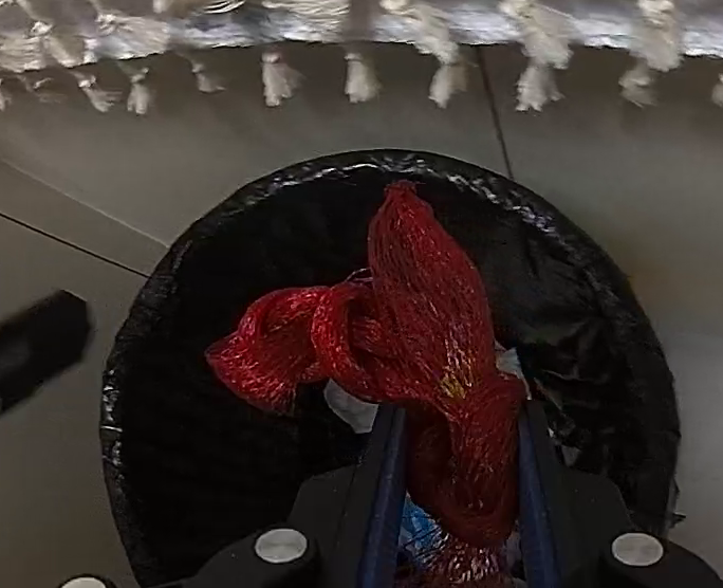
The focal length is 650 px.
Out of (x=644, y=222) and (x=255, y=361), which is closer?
(x=255, y=361)

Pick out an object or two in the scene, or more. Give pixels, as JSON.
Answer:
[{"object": "red mesh net bag", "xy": [406, 337]}]

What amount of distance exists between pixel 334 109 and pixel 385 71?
0.07 m

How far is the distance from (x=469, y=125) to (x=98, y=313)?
51.8cm

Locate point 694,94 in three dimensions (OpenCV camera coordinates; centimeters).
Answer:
(12.4, -7.5, 21.4)

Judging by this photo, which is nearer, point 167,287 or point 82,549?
point 167,287

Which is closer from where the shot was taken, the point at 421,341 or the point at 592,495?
the point at 592,495

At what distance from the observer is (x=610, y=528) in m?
0.08

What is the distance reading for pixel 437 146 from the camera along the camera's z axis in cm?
32.2

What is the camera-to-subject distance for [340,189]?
33.3 cm

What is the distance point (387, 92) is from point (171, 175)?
247 millimetres

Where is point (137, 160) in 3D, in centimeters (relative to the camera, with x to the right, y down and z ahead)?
(-16.6, -9.5, 45.1)

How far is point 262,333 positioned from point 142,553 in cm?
23.3

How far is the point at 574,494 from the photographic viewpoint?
0.09m

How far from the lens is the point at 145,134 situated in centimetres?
38.8

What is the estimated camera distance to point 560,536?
0.271 feet

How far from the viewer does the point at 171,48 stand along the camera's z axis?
0.20m

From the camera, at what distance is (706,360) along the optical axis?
780 millimetres
